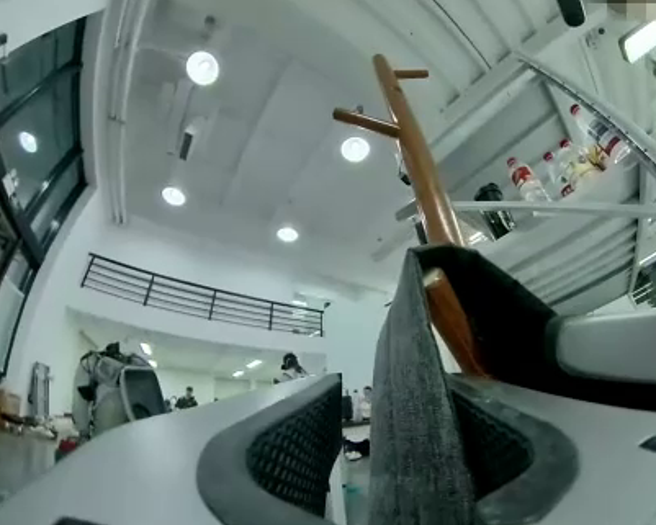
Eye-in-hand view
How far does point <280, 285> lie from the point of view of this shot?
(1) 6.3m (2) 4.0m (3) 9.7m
(1) 6.3m

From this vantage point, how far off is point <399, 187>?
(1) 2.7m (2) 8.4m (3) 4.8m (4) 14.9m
(3) 4.8m

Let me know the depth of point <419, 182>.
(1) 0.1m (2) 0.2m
(2) 0.2m

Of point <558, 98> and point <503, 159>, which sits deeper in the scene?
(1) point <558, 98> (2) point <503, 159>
(2) point <503, 159>

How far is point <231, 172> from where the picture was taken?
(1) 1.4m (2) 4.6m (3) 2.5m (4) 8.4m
(2) 4.6m

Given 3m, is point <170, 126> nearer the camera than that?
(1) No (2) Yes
(1) No

